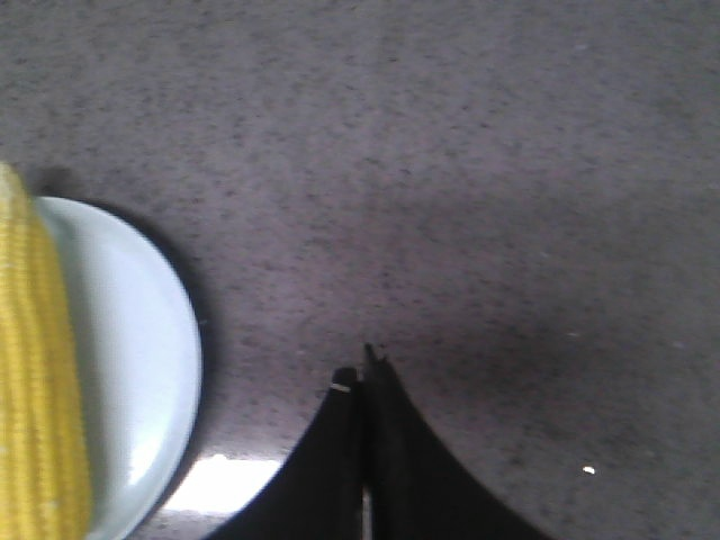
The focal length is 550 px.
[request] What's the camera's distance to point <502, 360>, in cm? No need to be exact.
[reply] 28 centimetres.
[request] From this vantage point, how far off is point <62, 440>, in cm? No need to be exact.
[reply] Maybe 24 centimetres.
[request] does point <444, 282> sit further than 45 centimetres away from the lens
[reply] no
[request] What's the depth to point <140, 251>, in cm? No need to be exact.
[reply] 27 centimetres, roughly.
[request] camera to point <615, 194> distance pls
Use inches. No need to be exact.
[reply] Its depth is about 12 inches.
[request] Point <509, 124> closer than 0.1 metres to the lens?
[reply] no
